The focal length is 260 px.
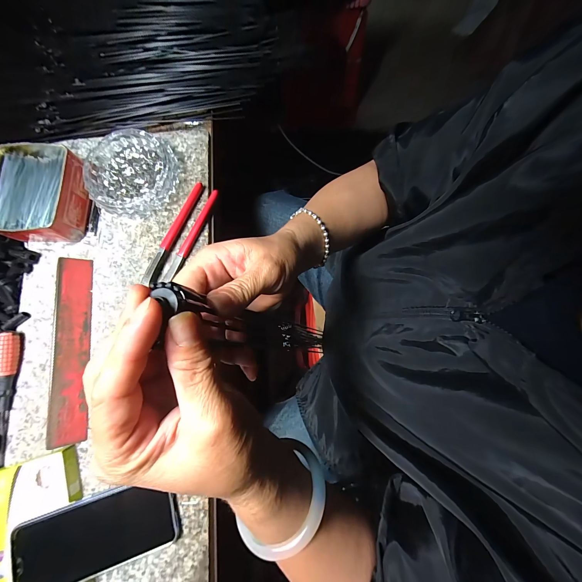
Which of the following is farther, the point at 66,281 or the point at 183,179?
the point at 183,179

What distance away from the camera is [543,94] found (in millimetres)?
169

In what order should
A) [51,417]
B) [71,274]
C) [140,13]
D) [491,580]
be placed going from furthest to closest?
[140,13] > [71,274] > [51,417] > [491,580]

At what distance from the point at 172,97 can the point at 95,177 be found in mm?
177

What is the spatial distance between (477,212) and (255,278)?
0.601 ft

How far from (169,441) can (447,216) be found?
0.263 m

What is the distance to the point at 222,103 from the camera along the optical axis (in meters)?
0.413

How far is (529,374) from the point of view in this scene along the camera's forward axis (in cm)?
15.5

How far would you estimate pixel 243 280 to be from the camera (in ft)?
0.555

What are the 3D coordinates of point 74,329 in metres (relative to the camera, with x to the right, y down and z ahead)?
(-0.280, 0.050, 0.336)

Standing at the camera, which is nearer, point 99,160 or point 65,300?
point 65,300

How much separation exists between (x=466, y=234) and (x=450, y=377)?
0.120m

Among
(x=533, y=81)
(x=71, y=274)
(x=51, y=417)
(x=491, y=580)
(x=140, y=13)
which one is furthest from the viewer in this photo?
(x=140, y=13)

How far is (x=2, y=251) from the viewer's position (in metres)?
0.353

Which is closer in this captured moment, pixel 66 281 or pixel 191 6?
pixel 66 281

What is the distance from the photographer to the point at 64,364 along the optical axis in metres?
0.323

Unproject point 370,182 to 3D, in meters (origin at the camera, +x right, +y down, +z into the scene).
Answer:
(0.092, -0.126, 0.302)

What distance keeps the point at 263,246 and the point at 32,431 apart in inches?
15.58

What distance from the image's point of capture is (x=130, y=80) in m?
0.407

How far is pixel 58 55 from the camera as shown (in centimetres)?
40.1

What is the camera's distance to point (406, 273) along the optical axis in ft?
0.903

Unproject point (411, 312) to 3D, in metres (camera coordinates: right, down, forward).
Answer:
(0.120, 0.021, 0.259)

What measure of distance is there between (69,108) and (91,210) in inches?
7.01
